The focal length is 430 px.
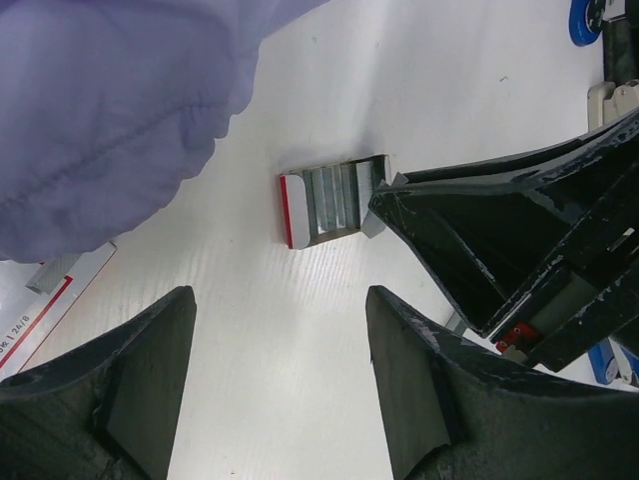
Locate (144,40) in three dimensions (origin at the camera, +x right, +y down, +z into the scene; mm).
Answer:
(-47, -54, 113)

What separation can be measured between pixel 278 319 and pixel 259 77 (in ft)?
0.409

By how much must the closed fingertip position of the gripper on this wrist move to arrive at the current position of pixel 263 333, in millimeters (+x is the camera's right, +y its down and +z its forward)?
(-17, 31, 81)

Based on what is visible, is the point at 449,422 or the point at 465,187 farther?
the point at 465,187

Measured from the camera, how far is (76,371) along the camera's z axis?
0.245 ft

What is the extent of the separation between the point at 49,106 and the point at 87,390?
74 millimetres

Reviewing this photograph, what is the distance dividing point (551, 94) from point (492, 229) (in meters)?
0.254

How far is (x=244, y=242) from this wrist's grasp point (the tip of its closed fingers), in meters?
0.072

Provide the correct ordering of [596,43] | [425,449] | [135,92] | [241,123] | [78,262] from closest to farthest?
[425,449] < [135,92] < [78,262] < [241,123] < [596,43]

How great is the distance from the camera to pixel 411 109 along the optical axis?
0.886 ft

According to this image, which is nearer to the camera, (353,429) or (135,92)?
(135,92)

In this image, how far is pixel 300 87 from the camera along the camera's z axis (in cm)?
22.0

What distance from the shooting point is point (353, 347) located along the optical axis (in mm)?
272

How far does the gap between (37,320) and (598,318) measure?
0.190 metres

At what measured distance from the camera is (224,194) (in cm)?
20.4

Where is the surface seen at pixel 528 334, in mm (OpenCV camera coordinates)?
(73, 33, 157)

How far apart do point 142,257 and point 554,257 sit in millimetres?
158

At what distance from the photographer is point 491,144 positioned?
32.3cm

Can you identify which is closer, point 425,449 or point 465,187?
point 425,449

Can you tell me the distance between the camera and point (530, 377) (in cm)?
7.6

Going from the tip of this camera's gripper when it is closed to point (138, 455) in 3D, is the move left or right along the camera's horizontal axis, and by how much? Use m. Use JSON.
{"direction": "left", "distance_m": 0.024}

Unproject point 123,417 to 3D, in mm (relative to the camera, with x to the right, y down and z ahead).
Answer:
(-38, 34, 79)

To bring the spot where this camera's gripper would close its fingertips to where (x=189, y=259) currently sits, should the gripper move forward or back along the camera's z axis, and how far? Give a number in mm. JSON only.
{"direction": "forward", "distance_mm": 50}

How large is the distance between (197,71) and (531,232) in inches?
4.85

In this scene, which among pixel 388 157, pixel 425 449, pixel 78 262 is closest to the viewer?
pixel 425 449

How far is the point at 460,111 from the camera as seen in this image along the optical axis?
0.297 meters

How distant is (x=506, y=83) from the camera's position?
0.323m
